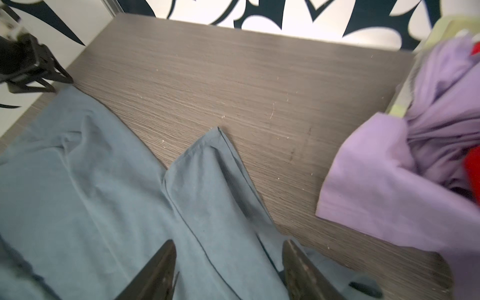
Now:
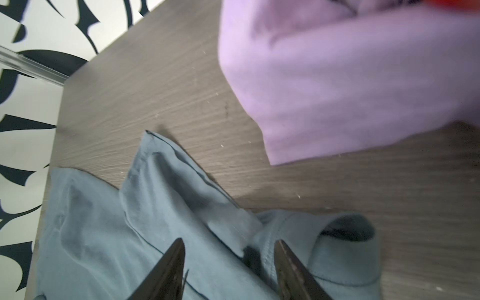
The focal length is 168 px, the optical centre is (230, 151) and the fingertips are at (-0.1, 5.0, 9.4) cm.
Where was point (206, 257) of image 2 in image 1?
[247, 258]
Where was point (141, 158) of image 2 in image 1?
[200, 145]
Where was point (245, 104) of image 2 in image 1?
[332, 172]
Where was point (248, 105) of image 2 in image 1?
[334, 174]
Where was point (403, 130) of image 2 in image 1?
[410, 242]
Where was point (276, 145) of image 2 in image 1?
[327, 205]
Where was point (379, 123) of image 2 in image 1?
[400, 231]
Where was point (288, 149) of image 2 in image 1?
[333, 212]
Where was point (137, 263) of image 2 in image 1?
[159, 232]
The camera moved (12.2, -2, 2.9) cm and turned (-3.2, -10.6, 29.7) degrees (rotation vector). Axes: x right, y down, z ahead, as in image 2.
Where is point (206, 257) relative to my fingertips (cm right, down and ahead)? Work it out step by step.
Match in image 1: (247, 258)
Lens distortion: small
With the camera's turn undone = (247, 258) rotated by (3.2, 10.6, -29.7) degrees = (328, 221)
Parallax in x = 328 - 206 = 122 px
Pixels from centre = 328 - 230 = 98 px
Depth = (focal length * move right - pixels from centre * move ahead) / parallax = (168 * 12.2 - 98 * 2.9) / 122 = (2049.6 - 284.2) / 122 = 1765.4 / 122 = 14.5 cm
Right of the camera: about -2.0 cm
Down from the camera: about 8.6 cm
Offset = (right, down, depth) - fingertips = (-2.0, 8.6, 14.5) - (-0.1, 5.0, 9.4) = (-1.9, 3.6, 5.1) cm
Between the fingers? no
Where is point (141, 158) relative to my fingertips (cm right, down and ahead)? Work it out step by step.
Match in image 1: (200, 145)
Lens distortion: small
With the camera's turn undone = (200, 145) rotated by (3.2, 10.6, -29.7) degrees = (229, 144)
Parallax in x = 229 - 141 = 88 px
Pixels from centre = 229 - 230 = -1 px
Depth = (focal length * move right - pixels from centre * move ahead) / parallax = (168 * 12.2 - (-1) * 2.9) / 88 = (2049.6 - (-2.9)) / 88 = 2052.5 / 88 = 23.3 cm
Right of the camera: about -12.2 cm
Down from the camera: about 0.9 cm
Offset = (right, down, depth) - fingertips = (-12.2, 0.9, 23.3) - (-0.1, 5.0, 9.4) = (-12.1, -4.1, 13.9) cm
Between the fingers? no
